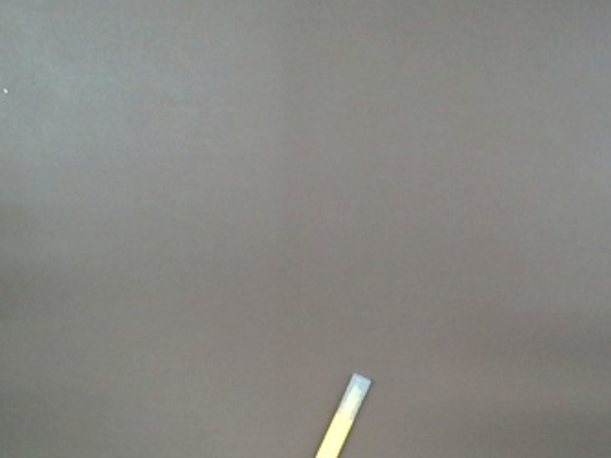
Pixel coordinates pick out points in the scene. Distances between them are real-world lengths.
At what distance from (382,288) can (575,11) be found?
0.255 m

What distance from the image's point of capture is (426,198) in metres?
0.548

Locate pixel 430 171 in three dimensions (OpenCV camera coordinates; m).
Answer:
(0.097, -0.044, 0.546)

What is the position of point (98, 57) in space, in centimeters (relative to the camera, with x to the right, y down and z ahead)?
(-15.4, -12.8, 56.0)

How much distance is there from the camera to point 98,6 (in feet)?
1.829

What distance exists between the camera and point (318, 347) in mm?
563

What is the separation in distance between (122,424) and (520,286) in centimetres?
33.9

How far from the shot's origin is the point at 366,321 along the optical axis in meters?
0.558

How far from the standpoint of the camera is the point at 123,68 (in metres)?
0.559

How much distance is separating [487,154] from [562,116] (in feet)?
0.210

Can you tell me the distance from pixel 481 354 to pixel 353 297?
0.369 ft

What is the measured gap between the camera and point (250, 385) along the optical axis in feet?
1.867

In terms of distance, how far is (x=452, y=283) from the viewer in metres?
0.551

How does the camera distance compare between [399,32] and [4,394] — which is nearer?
[399,32]

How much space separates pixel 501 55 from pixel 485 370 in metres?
0.245

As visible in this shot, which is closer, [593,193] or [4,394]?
[593,193]

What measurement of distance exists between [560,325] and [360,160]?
0.205 metres

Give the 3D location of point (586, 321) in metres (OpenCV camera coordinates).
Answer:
(0.224, 0.074, 0.544)

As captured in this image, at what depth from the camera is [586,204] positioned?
53.8 centimetres

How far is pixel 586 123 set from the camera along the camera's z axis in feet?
1.752
